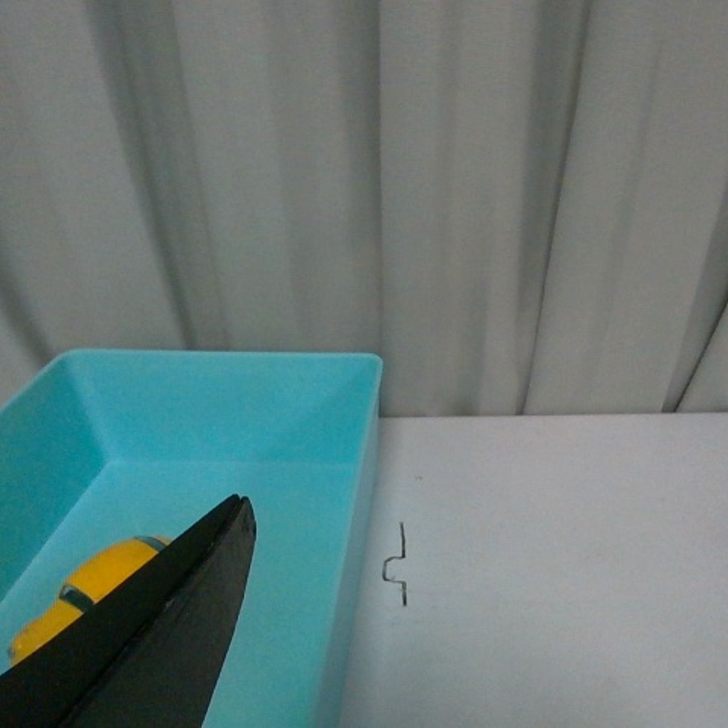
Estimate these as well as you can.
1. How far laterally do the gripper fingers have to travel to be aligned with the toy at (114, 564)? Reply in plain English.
The arm's lateral step to align the jaws with the toy at (114, 564) is 194 mm left.
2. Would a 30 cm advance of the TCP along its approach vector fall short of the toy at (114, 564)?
No.
